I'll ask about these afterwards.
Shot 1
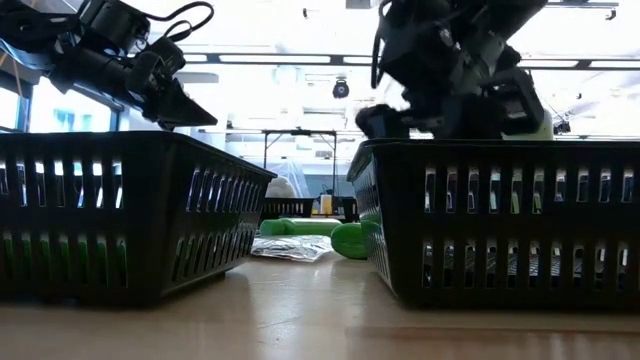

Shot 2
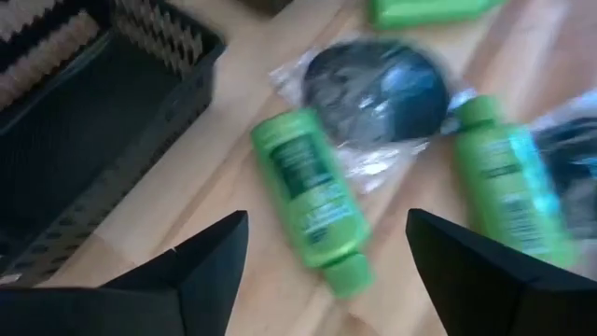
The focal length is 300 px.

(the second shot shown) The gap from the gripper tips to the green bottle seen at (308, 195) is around 45 millimetres.
